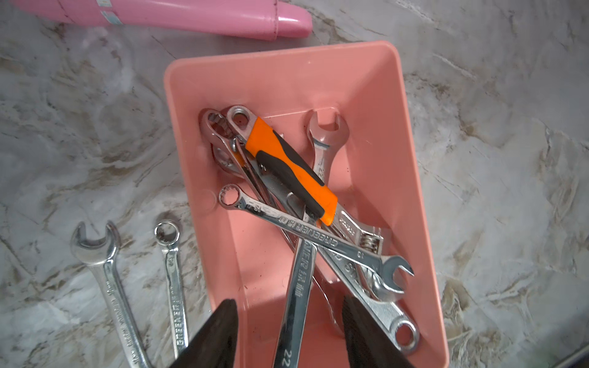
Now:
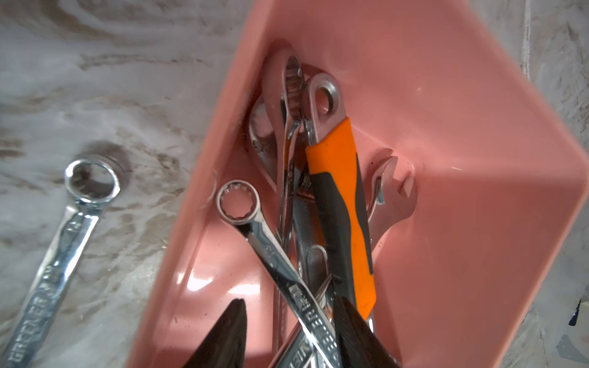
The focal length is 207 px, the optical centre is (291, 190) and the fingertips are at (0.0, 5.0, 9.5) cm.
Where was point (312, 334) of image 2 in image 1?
[306, 237]
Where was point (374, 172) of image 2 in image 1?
[306, 130]
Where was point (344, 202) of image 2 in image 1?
[280, 159]
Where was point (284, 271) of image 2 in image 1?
[272, 214]
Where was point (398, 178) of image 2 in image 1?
[329, 121]
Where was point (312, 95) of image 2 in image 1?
[231, 121]
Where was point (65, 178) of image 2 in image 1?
[155, 239]
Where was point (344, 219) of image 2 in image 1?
[284, 167]
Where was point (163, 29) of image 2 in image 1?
[157, 144]
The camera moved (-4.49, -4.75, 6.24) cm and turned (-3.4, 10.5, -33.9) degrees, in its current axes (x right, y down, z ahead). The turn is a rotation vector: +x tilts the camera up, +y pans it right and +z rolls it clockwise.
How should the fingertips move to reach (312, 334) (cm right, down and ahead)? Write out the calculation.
Match in image 1: (306, 237)
Lens distortion: small
Without the rotation = (306, 237) rotated by (3.4, -10.5, 33.9) degrees = (245, 215)
Disparity in y = 215 − 334 = -119 px
Pixels from centre = 215 − 190 = 25 px
Depth = (focal length × move down − pixels from centre × move ahead) ÷ disparity = (207 × (-4.75) − 25 × 6.24) ÷ (-119) = (-983.25 − 156) ÷ (-119) = -1139.25 ÷ (-119) = 9.6 cm
Right of the camera ≈ 1.0 cm
Down from the camera ≈ 6.2 cm
From the fingertips = (right, down, depth) − fingertips = (1.0, 6.2, 9.6) − (0.0, 5.0, 9.5) = (1.0, 1.2, 0.1) cm
Would closing now pinch that exact spot? maybe
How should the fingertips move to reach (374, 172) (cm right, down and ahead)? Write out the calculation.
Match in image 1: (306, 130)
Lens distortion: small
Without the rotation = (306, 130) rotated by (3.4, -10.5, 33.9) degrees = (305, 126)
Disparity in x = 305 − 374 = -69 px
Pixels from centre = 305 − 291 = 14 px
Depth = (focal length × move right − pixels from centre × move ahead) ÷ disparity = (207 × (-4.49) − 14 × 6.24) ÷ (-69) = (-929.43 − 87.36) ÷ (-69) = -1016.79 ÷ (-69) = 14.7 cm
Right of the camera = (x − centre x) × depth ÷ focal length = (374 − 291) × 14.7 ÷ 207 = 5.9 cm
Down from the camera = (y − centre y) × depth ÷ focal length = (172 − 190) × 14.7 ÷ 207 = -1.3 cm
From the fingertips = (right, down, depth) − fingertips = (5.9, -1.3, 14.7) − (0.0, 5.0, 9.5) = (5.9, -6.3, 5.2) cm
Would closing now pinch that exact spot? no
